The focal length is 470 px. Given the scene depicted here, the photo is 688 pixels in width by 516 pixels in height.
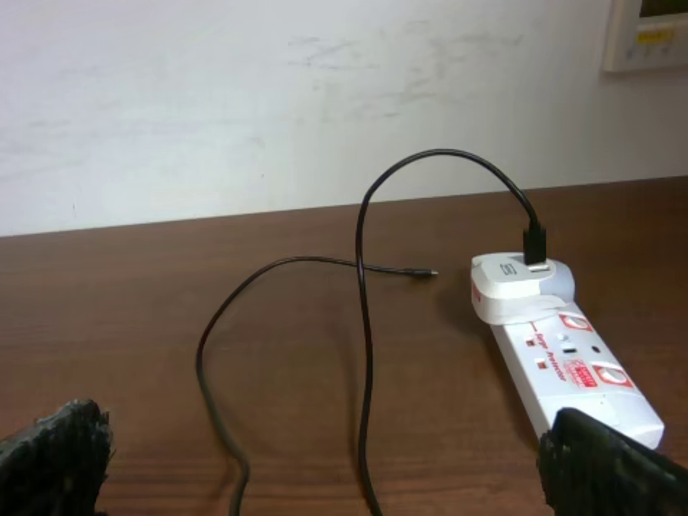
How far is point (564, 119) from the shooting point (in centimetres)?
58.6

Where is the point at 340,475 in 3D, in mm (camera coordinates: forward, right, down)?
(277, -2, 129)

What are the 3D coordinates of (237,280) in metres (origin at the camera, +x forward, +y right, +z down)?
(0.480, -0.111, 0.023)

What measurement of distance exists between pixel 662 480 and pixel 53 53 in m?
0.656

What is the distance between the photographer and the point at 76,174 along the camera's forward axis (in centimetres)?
59.5

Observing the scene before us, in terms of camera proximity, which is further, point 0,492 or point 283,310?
point 283,310

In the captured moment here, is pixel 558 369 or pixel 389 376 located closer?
pixel 558 369

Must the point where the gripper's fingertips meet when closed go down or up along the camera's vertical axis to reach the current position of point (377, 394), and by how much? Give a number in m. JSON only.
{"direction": "down", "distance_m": 0.062}

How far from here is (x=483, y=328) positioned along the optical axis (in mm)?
385

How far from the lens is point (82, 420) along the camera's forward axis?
8.5 cm

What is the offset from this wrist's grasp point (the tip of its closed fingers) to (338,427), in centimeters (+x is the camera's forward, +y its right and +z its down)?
(21.2, 0.0, 7.7)

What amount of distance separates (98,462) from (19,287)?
52.2 centimetres

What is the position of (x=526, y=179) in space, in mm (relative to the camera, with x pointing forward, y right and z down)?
(622, 242, -104)

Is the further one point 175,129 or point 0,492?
point 175,129

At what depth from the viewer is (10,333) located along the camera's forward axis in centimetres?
43.1

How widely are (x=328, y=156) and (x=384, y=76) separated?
0.118 metres

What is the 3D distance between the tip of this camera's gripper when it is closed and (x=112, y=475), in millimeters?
260

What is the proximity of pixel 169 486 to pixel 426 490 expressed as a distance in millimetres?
153

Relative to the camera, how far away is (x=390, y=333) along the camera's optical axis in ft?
1.273

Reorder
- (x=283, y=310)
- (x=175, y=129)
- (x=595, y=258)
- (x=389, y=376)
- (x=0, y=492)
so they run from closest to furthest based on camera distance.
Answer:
(x=0, y=492), (x=389, y=376), (x=283, y=310), (x=595, y=258), (x=175, y=129)

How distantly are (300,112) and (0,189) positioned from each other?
0.414 m

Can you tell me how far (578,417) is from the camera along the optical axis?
0.088 m

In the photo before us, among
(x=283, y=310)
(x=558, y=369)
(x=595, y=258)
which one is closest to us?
(x=558, y=369)

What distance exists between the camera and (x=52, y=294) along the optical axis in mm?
488

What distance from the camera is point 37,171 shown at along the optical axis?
59.1 centimetres

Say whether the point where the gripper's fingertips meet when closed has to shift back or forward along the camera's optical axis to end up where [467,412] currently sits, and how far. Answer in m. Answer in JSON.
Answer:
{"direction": "forward", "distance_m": 0.216}

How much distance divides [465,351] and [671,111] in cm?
46.3
